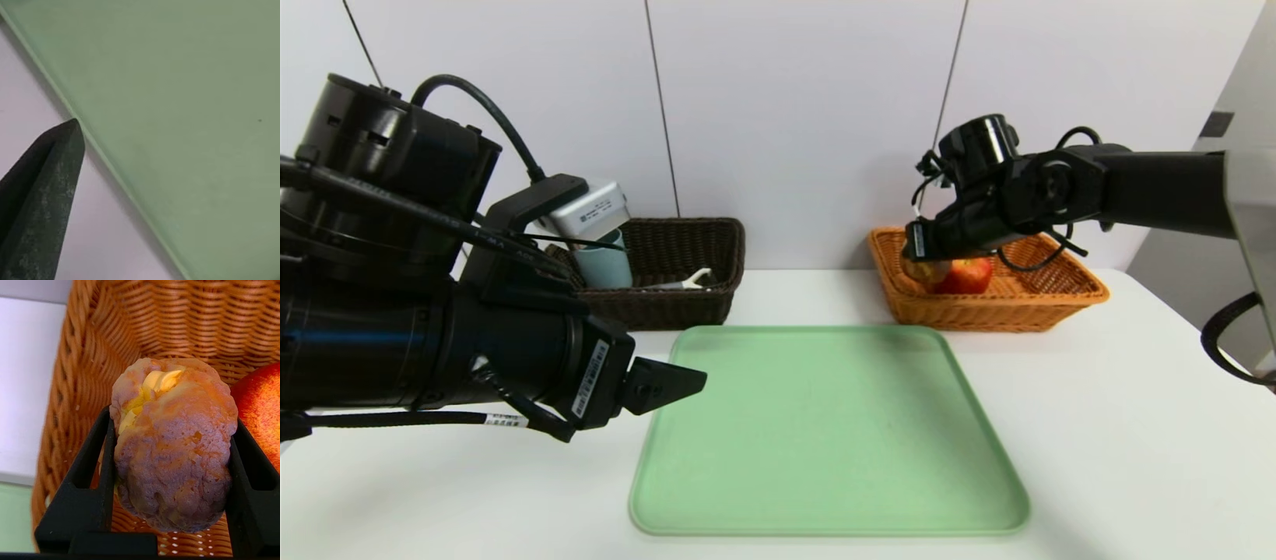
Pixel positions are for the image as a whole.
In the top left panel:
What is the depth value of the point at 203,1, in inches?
About 12.3 in.
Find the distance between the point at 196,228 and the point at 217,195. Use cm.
About 2.2 cm.
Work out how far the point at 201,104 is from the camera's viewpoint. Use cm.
About 30.0 cm.
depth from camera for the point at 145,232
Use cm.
About 29.1 cm.
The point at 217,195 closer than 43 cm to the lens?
Yes.
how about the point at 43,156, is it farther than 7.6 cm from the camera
Yes.
